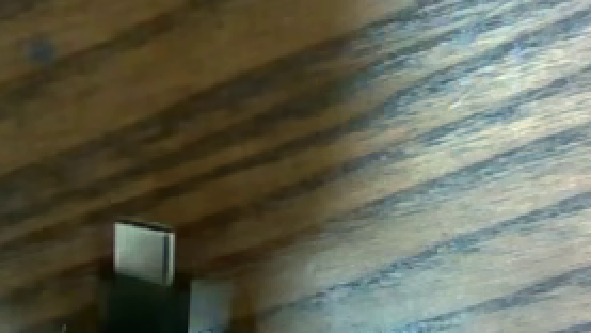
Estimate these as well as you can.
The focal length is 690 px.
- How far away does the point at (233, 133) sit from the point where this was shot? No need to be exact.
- The camera is 9 centimeters from the point at (233, 133).
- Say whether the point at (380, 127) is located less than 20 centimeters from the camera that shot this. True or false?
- true
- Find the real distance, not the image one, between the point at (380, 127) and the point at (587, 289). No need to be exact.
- About 4 centimeters apart.
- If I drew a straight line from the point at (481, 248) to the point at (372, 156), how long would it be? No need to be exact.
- ~2 centimeters
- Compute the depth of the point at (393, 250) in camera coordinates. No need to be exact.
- 9 centimeters or so.
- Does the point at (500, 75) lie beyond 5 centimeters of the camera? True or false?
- true
